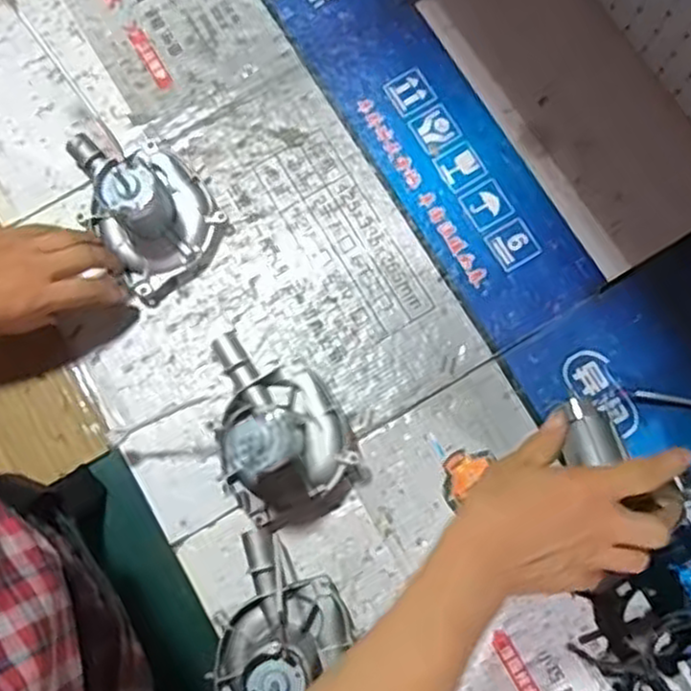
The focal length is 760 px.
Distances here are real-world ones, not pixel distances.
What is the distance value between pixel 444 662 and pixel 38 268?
0.422 meters

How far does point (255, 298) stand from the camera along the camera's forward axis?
680 millimetres

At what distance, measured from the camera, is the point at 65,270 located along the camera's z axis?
601 mm

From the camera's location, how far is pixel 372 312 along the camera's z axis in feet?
2.216

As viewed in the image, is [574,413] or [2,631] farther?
[574,413]

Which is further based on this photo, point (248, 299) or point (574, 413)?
point (248, 299)

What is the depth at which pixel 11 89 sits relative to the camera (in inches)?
29.04

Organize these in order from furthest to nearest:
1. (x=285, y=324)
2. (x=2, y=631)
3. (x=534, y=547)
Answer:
1. (x=285, y=324)
2. (x=534, y=547)
3. (x=2, y=631)

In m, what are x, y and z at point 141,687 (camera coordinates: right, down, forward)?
(-0.139, 0.232, 0.513)

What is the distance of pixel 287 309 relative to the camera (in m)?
0.677

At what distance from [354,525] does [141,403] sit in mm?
214

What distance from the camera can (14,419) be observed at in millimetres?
658

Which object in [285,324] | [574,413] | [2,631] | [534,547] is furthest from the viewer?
[285,324]

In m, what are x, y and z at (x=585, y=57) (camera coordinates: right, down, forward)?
(0.222, -0.267, 0.701)

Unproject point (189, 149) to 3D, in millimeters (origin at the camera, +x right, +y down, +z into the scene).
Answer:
(-147, -184, 708)

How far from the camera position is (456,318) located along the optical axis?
26.42 inches

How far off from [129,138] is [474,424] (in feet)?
1.369

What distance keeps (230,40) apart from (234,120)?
0.287ft

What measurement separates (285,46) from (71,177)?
24.2 cm

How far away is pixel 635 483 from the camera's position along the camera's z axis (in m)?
0.491

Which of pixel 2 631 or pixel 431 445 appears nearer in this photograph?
pixel 2 631

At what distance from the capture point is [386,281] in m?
0.680

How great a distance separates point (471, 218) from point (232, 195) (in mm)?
220
